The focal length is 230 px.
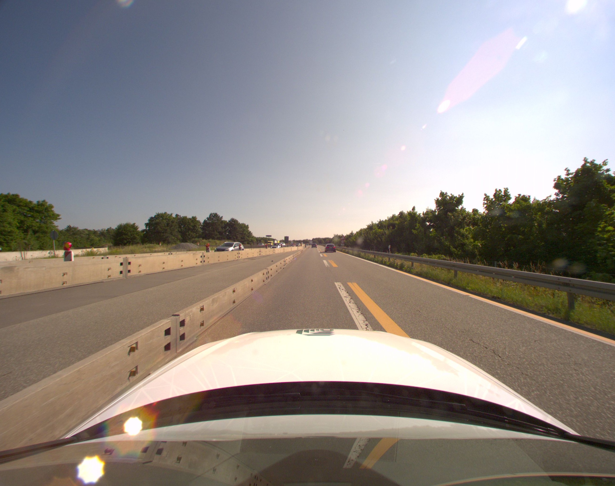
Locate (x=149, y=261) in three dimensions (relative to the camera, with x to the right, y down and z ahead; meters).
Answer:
(-7.82, 0.94, 11.09)

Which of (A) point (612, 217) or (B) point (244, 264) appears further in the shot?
(B) point (244, 264)

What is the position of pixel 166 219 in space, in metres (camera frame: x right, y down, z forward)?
(-46.94, -7.20, 74.35)

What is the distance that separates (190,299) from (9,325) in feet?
9.89

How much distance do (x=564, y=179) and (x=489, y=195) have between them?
128 inches

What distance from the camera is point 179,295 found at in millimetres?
6730

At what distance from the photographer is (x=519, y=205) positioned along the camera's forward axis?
11903mm

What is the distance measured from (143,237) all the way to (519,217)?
91.0 meters

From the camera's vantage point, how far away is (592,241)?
7.59 metres

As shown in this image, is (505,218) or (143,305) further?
(505,218)

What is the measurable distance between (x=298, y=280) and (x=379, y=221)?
117 ft

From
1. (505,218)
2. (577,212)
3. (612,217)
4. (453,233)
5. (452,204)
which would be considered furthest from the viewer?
(452,204)

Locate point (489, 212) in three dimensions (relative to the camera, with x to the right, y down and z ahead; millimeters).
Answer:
(10509, -1692, 13629)

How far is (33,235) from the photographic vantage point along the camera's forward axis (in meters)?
44.7

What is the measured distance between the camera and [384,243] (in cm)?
2801

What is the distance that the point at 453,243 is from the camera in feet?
55.0

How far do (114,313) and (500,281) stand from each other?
1035cm

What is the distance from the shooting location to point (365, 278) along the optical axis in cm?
958

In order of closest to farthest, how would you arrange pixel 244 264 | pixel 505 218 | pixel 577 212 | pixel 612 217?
1. pixel 612 217
2. pixel 577 212
3. pixel 505 218
4. pixel 244 264

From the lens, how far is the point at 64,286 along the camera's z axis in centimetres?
754

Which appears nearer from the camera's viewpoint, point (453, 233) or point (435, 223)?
point (453, 233)

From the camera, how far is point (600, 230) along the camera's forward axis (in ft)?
27.1

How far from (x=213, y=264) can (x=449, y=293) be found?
47.4 ft
